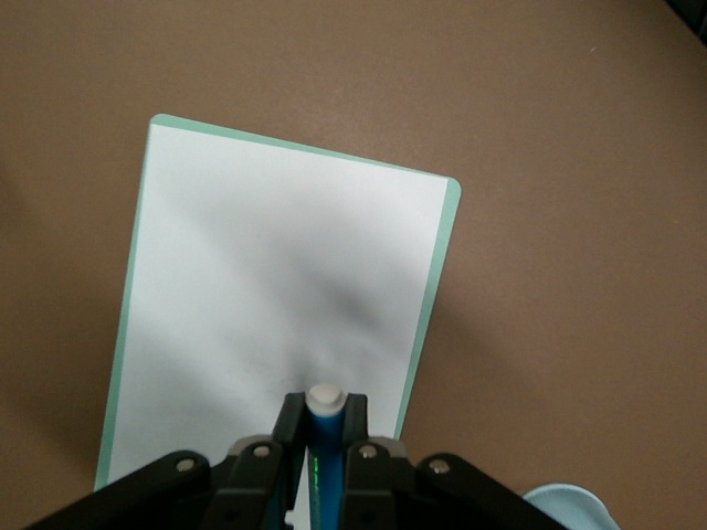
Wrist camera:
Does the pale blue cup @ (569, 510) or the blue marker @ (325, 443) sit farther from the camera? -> the pale blue cup
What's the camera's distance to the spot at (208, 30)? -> 29.0 cm
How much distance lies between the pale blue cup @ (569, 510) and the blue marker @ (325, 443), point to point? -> 26.8 cm
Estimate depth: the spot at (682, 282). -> 30.4 cm
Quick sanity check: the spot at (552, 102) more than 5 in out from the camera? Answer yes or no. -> yes
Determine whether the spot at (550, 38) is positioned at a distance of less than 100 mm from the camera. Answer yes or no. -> no
